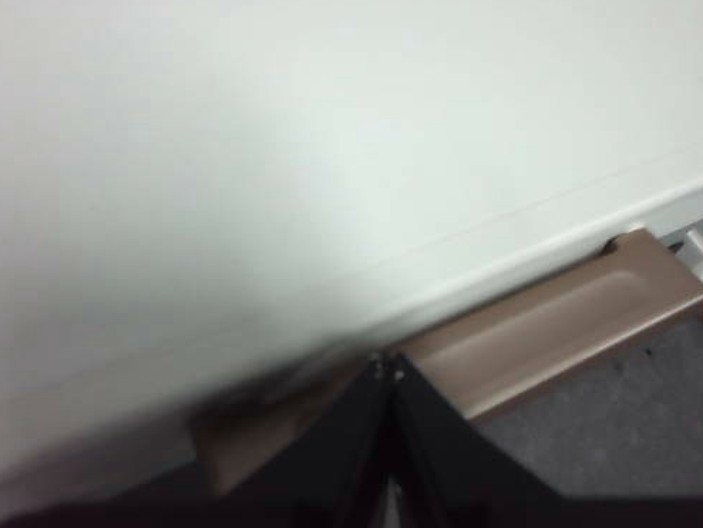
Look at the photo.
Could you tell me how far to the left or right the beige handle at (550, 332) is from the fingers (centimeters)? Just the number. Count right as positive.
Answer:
3.9
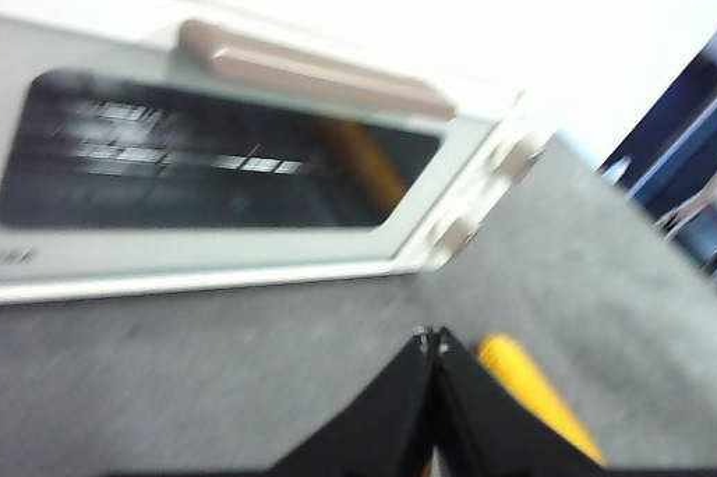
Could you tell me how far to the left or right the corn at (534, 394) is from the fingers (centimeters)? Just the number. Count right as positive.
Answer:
7.1
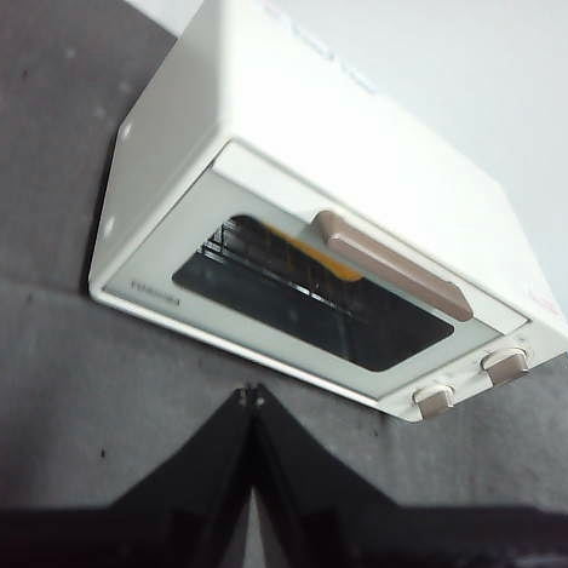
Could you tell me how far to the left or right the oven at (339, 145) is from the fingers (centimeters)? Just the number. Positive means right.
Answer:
5.7
